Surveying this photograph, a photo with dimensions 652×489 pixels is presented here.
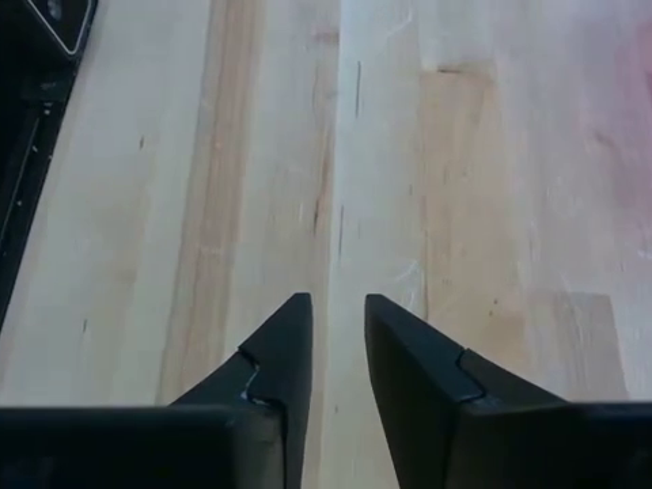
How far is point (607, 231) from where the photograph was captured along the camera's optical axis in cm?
22.4

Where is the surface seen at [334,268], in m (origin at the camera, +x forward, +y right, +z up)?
(0.206, 0.004, -0.011)

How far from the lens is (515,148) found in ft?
0.77

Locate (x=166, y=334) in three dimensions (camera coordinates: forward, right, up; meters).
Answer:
(0.190, -0.070, -0.039)

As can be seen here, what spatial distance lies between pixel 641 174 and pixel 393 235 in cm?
13.9

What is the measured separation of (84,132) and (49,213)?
0.05 m

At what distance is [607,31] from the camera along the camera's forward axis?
268mm

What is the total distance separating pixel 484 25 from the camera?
26.2 centimetres

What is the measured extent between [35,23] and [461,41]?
0.22m

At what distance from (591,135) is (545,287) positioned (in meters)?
0.09

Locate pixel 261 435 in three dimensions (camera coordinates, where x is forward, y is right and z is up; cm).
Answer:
(3.6, -0.5, -1.6)

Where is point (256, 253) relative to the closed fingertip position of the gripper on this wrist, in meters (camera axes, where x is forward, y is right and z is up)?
(0.096, -0.038, 0.014)

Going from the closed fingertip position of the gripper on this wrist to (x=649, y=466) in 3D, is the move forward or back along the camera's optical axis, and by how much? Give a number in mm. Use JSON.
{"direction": "back", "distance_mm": 72}

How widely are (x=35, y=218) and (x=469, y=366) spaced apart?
0.21 m

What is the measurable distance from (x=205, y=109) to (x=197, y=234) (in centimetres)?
6.9

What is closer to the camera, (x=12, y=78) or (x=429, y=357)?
(x=429, y=357)

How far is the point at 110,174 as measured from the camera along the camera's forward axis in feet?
0.70

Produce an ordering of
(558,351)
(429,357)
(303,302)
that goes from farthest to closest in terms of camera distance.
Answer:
(558,351), (303,302), (429,357)

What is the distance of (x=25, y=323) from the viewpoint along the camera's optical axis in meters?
0.19

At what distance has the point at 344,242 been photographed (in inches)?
8.29

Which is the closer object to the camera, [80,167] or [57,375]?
[57,375]

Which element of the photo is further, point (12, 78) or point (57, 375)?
point (12, 78)

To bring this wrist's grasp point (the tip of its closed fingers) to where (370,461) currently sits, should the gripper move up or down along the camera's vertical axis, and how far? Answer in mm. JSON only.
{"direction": "down", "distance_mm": 70}

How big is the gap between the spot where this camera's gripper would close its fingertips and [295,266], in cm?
9.7

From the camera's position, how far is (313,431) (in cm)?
18.3

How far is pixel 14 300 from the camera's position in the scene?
7.45 inches

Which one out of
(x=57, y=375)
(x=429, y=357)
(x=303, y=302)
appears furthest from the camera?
(x=57, y=375)
